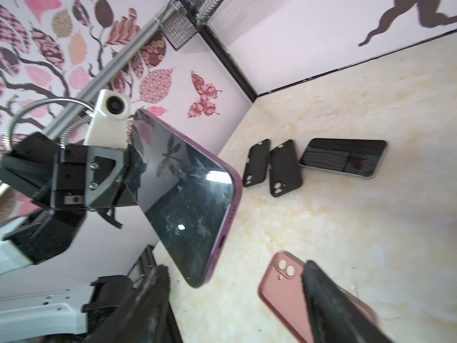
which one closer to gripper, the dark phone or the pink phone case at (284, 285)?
pink phone case
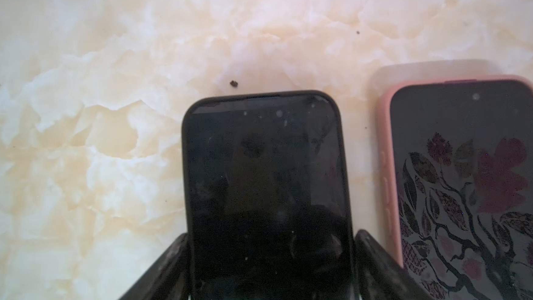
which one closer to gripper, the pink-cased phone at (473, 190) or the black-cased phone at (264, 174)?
black-cased phone
